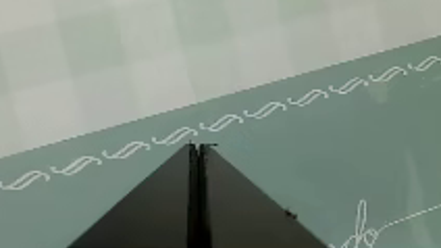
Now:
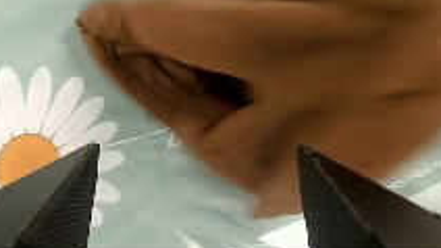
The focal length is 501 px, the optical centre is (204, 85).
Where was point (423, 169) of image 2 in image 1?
out of view
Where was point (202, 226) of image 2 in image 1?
out of view
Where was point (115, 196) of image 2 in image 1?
out of view
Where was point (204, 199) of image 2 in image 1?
out of view
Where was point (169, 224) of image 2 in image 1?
out of view
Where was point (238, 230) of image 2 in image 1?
out of view
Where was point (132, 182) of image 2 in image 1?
out of view
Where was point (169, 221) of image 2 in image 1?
out of view
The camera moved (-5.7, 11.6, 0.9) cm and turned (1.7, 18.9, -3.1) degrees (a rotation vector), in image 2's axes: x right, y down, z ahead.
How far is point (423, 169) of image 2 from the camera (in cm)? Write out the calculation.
Match in image 1: out of view, so can't triangulate
Estimated depth ≈ 50.8 cm
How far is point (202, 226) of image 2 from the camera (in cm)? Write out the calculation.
Match in image 1: out of view, so can't triangulate
Estimated depth ≈ 36.0 cm
